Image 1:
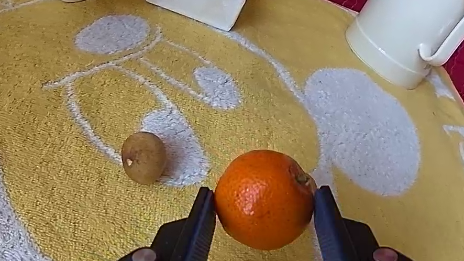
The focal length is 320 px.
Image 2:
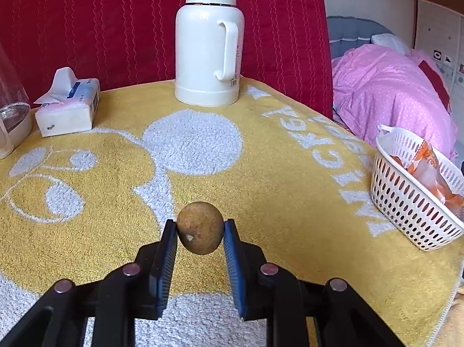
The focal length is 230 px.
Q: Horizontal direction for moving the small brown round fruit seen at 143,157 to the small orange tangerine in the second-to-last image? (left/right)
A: right
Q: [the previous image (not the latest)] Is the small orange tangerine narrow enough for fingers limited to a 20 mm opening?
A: No
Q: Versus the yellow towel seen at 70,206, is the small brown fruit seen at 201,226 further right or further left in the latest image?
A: right
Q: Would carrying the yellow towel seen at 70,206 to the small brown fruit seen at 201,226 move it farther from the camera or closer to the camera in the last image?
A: closer
